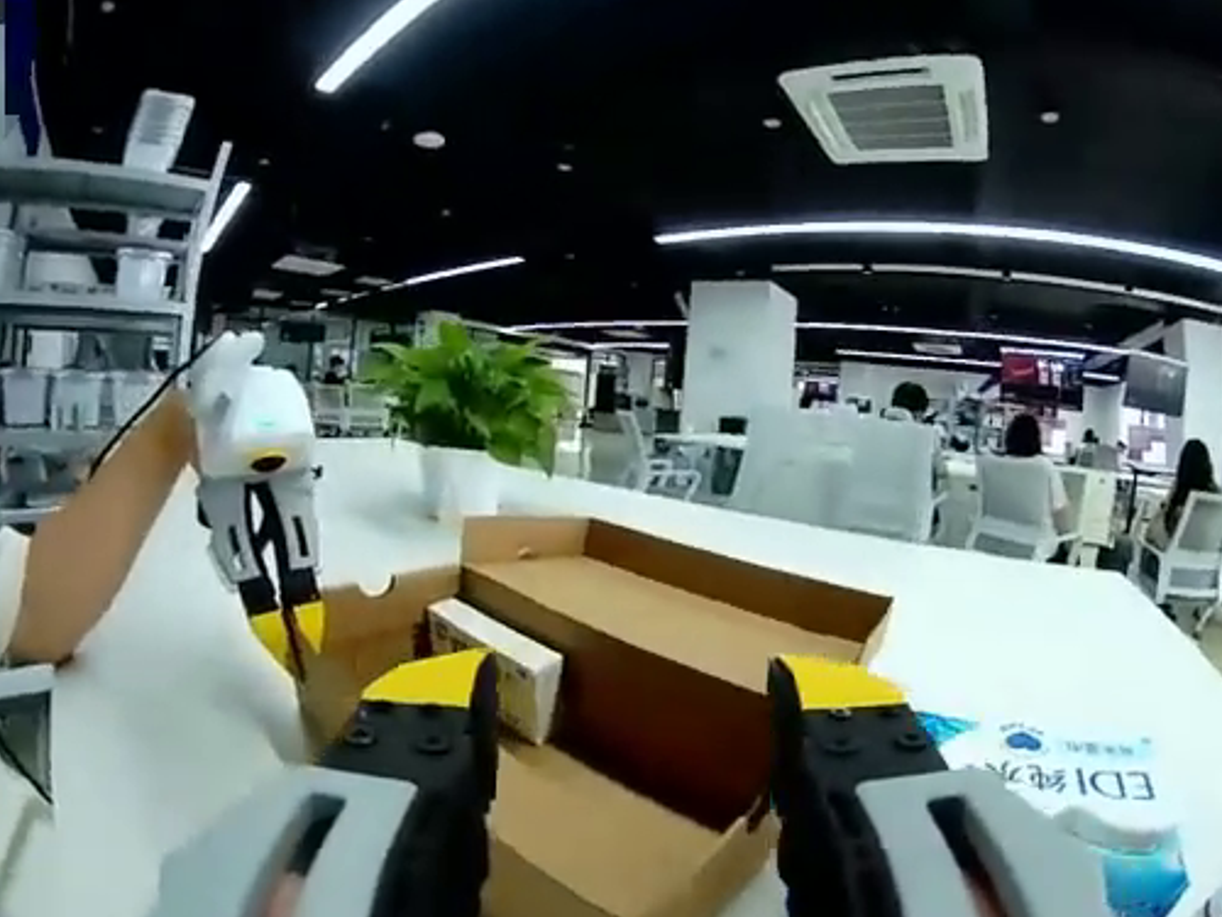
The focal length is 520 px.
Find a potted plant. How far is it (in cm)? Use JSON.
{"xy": [477, 407], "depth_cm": 78.8}
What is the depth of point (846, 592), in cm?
35.2
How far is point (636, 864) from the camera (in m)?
0.192
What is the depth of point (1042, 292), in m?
3.453
